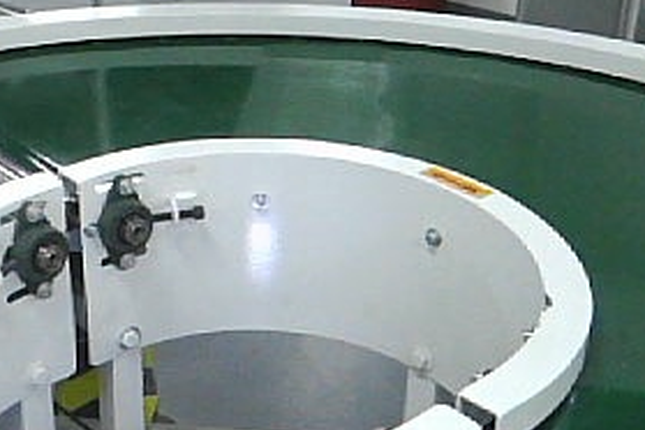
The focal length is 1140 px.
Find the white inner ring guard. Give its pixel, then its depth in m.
(440, 273), 1.191 m
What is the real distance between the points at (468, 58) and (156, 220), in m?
0.64
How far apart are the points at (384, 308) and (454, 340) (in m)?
0.10
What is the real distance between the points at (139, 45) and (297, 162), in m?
0.55
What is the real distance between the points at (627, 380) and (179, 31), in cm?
97.6
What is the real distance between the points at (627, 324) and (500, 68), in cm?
71.7
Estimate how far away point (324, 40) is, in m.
1.70
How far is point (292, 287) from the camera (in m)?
1.30
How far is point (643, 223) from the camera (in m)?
1.18
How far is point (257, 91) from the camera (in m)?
1.51
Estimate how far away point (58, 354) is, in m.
1.22
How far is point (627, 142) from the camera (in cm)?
138.3
